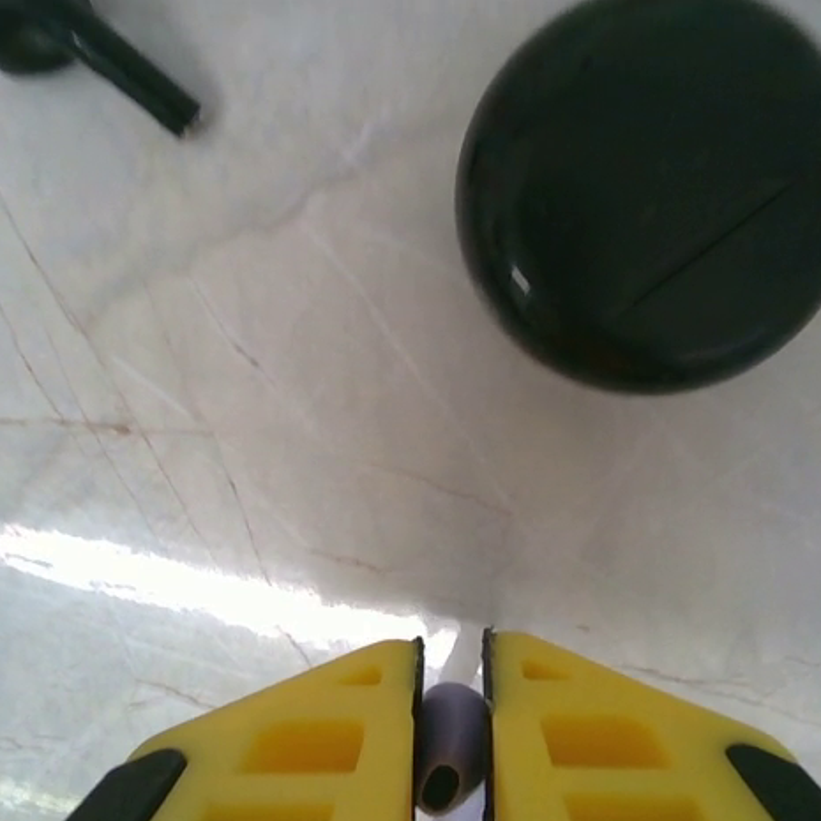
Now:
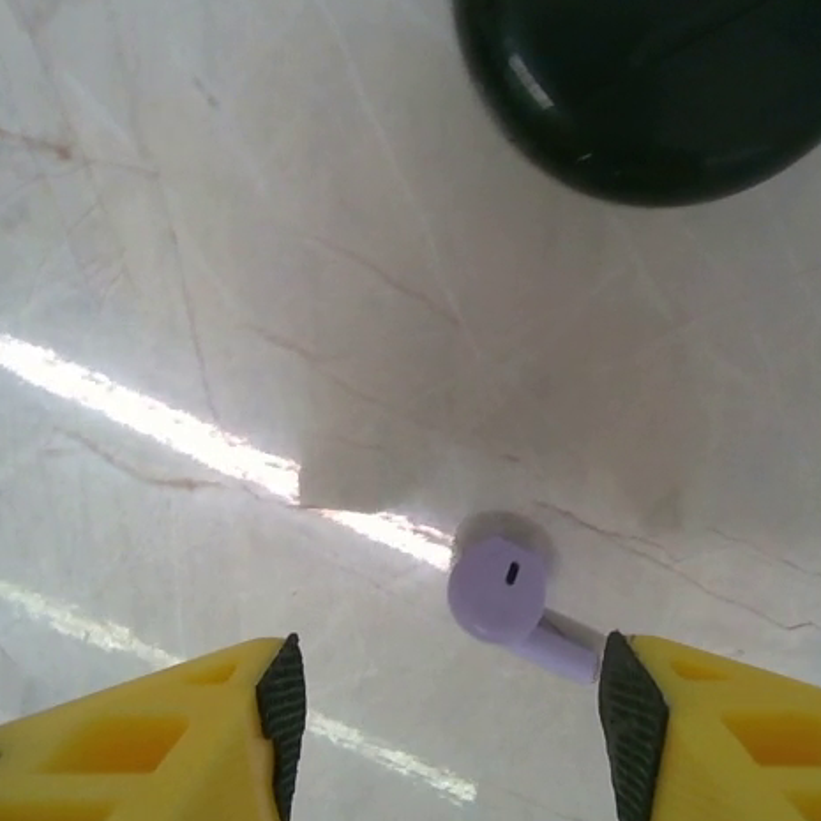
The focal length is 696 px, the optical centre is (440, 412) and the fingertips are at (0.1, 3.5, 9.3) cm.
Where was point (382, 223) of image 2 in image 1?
[425, 439]
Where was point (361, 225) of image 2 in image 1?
[406, 444]
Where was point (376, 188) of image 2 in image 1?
[415, 409]
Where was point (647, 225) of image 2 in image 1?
[670, 403]
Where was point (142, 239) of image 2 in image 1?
[203, 491]
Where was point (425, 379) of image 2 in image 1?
[489, 570]
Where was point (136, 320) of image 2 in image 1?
[206, 565]
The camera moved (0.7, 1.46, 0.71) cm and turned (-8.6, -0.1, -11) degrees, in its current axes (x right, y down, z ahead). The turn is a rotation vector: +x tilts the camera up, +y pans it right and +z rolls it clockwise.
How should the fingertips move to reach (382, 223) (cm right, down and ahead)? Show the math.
Same point in image 1: (425, 439)
Lens distortion: small
Without the rotation = (425, 439) rotated by (8.6, 0.1, 11) degrees = (431, 332)
Shift in y = 332 - 223 = 109 px
Pixels from centre = 332 - 412 = -80 px
Depth = (focal length · move down - pixels from centre · move ahead) / shift = (696 · 1.46 - (-80) · 0.71) / 109 = (1016.16 - (-56.8)) / 109 = 1072.96 / 109 = 9.8 cm
Right of the camera = (x - centre x) · depth / focal length = (382 - 440) · 9.8 / 696 = -0.8 cm
Down from the camera = (y - centre y) · depth / focal length = (223 - 412) · 9.8 / 696 = -2.7 cm
From the fingertips = (right, down, depth) - fingertips = (-0.8, -2.7, 9.8) - (0.1, 3.5, 9.3) = (-0.9, -6.2, 0.5) cm
Between the fingers? no
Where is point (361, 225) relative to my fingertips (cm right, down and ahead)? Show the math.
Same point in image 1: (406, 444)
Lens distortion: small
Without the rotation = (406, 444) rotated by (8.6, 0.1, 11) degrees = (412, 333)
Shift in y = 333 - 225 = 108 px
Pixels from centre = 333 - 412 = -79 px
Depth = (focal length · move down - pixels from centre · move ahead) / shift = (696 · 1.46 - (-79) · 0.71) / 108 = (1016.16 - (-56.09)) / 108 = 1072.25 / 108 = 9.9 cm
Right of the camera = (x - centre x) · depth / focal length = (361 - 440) · 9.9 / 696 = -1.1 cm
Down from the camera = (y - centre y) · depth / focal length = (225 - 412) · 9.9 / 696 = -2.7 cm
From the fingertips = (right, down, depth) - fingertips = (-1.1, -2.7, 9.9) - (0.1, 3.5, 9.3) = (-1.2, -6.2, 0.6) cm
Between the fingers? no
